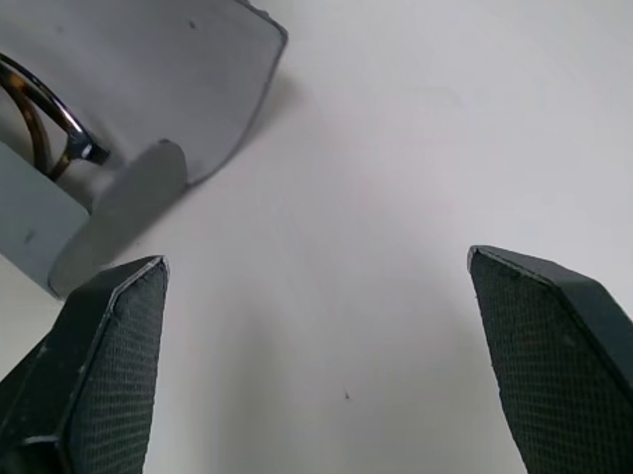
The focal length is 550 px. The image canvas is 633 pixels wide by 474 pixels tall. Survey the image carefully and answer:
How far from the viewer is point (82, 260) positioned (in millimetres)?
155

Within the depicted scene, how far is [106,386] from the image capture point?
66mm

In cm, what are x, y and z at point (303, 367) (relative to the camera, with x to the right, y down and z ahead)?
(-0.4, 3.9, 16.5)

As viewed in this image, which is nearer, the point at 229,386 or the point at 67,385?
the point at 67,385

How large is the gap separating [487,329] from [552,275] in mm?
20

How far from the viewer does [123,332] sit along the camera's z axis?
7.2cm

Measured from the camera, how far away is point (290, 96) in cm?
22.3

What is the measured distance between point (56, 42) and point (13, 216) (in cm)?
9.3

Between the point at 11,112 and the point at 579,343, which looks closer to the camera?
the point at 579,343

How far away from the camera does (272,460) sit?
0.147 m

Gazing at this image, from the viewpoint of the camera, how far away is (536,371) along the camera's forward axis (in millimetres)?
80

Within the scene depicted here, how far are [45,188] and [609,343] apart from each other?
14.2 cm

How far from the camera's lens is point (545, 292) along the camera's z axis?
78mm

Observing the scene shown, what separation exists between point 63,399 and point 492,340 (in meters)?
0.069

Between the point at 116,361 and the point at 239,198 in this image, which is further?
the point at 239,198

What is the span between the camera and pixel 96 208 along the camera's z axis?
151 mm

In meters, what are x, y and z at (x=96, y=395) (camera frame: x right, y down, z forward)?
(-0.026, 0.019, 0.063)

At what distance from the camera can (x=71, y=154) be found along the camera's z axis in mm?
181

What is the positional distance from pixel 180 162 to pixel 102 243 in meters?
0.037

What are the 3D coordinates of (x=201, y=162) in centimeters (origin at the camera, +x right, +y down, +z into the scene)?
(-4.2, -2.7, 19.7)
